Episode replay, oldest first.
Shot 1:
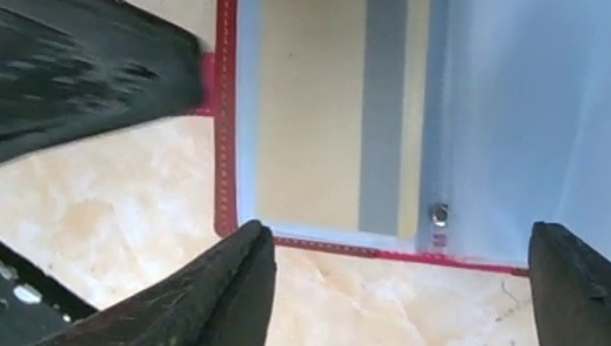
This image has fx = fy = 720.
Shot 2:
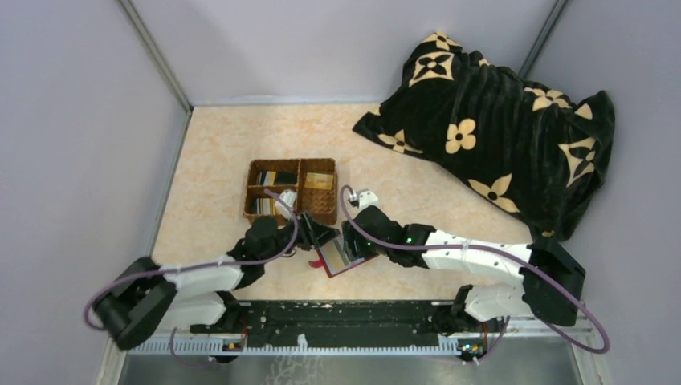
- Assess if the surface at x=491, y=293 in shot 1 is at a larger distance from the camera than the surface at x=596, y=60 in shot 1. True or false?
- true
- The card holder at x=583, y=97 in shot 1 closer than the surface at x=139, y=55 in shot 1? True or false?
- false
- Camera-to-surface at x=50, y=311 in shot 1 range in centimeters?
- 29.7cm
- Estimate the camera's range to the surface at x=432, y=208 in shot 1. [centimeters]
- 22.2cm
